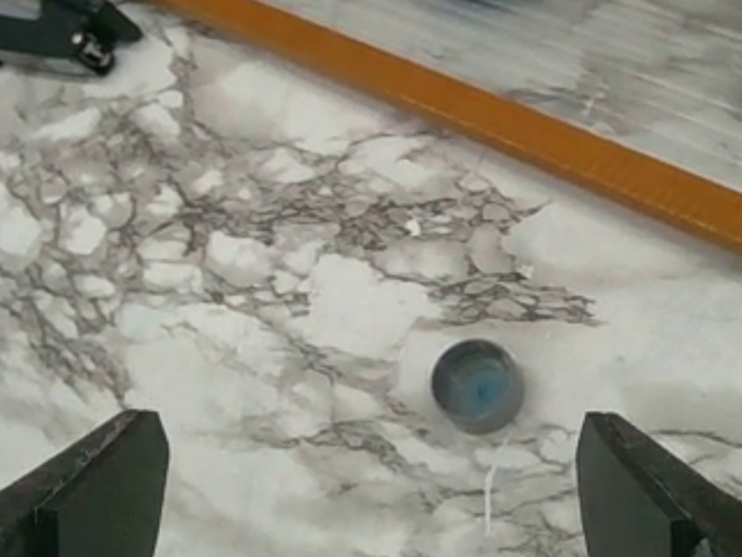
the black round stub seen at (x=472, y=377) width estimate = 3.3 centimetres
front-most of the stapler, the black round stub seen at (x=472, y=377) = the black round stub
